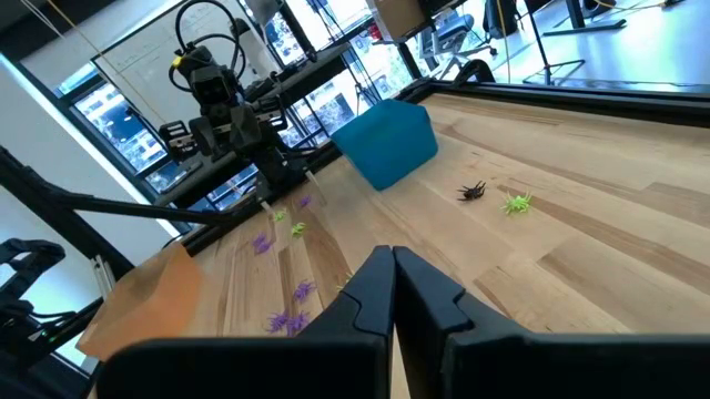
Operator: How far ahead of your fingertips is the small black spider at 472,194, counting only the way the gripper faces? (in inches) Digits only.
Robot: 10.8
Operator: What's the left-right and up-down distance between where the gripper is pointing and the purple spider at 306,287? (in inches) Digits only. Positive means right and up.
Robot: [-3.1, -7.5]
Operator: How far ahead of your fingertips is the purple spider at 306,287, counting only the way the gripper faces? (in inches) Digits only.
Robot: 10.4
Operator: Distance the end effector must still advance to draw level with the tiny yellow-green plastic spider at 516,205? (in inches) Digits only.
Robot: 8.8
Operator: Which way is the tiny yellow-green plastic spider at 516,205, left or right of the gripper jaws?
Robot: right
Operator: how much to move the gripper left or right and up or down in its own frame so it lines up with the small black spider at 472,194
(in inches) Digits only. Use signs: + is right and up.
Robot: [+4.3, -3.1]
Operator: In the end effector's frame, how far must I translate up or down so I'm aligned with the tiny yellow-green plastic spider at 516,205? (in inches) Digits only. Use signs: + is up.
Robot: -2.8
